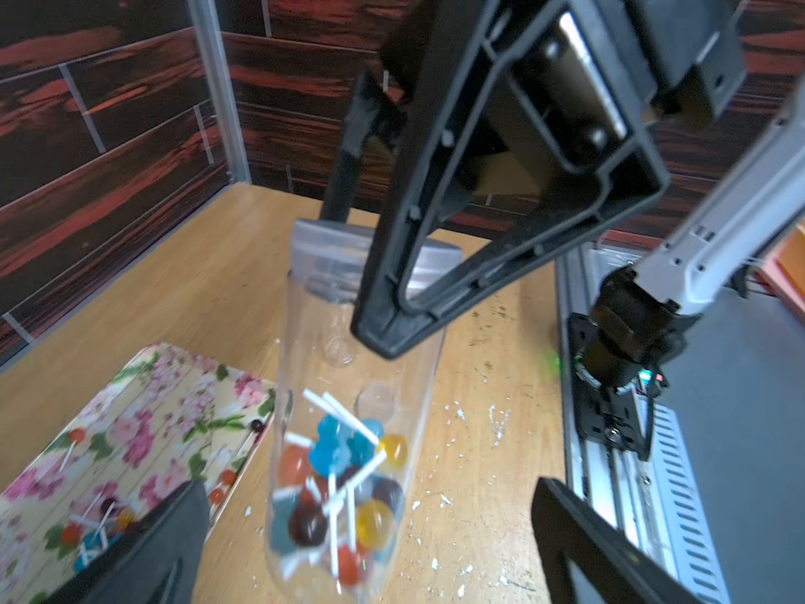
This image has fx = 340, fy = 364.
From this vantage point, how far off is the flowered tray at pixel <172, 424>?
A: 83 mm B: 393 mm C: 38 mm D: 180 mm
B
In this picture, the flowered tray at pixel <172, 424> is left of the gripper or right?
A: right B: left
B
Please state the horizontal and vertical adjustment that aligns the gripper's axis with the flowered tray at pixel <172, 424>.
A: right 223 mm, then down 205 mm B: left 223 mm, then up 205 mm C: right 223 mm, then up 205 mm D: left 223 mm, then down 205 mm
D
